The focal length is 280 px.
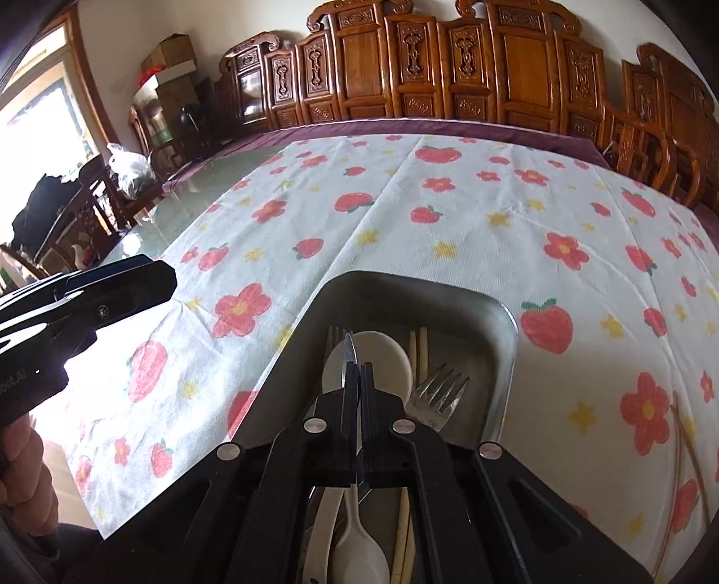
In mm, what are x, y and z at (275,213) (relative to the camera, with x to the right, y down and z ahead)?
(-118, -127, 367)

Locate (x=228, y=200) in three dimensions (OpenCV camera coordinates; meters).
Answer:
(-0.239, -0.190, 0.448)

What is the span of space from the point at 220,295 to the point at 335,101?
122.4 cm

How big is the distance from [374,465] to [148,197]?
1.861 metres

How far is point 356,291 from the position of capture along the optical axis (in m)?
0.187

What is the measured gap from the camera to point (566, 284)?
0.661 feet

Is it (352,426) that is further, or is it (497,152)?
(497,152)

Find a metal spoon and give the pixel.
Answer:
(348,355)

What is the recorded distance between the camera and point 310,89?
1.054 meters

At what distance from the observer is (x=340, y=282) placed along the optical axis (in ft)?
0.588

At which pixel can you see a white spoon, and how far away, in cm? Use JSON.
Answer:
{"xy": [387, 360], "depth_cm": 15.8}

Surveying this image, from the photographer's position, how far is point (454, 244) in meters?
0.259

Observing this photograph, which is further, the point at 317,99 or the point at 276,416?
the point at 317,99

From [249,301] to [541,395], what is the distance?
26.7 cm

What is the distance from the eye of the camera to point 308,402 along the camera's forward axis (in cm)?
18.2

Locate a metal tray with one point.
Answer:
(502, 360)

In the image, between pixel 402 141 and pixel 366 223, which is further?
pixel 402 141

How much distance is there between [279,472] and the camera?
57 mm

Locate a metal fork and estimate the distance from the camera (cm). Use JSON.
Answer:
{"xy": [438, 392], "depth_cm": 16.6}

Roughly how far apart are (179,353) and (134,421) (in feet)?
0.305

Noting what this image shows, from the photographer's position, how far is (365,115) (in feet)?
3.439
